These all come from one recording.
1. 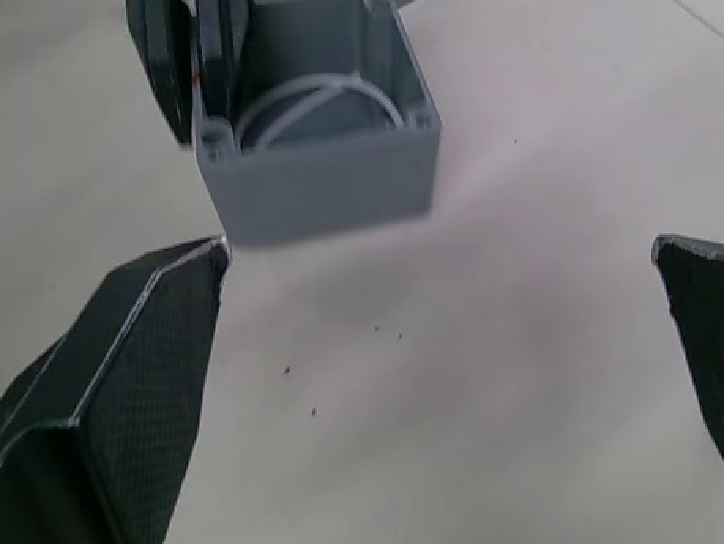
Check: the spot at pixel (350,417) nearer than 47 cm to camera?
Yes.

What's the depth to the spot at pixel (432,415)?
19.4 cm.

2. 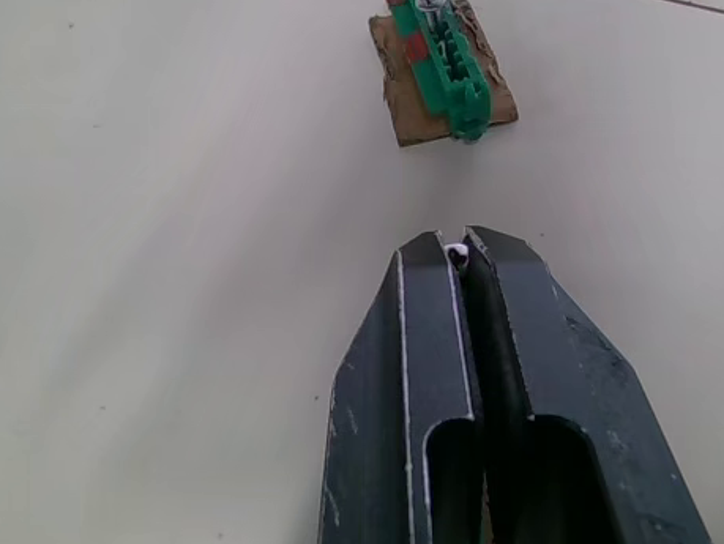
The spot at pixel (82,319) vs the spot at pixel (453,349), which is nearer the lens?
The spot at pixel (453,349).

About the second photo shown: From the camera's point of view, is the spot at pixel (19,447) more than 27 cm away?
No.

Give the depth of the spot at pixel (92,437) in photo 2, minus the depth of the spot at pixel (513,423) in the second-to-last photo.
-8.3 cm.

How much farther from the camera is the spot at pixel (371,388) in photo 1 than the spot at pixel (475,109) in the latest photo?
7.5 cm.

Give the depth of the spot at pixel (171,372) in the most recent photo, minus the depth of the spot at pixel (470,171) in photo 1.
-12.3 cm.

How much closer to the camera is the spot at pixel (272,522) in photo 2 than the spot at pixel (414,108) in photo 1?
7.8 cm.

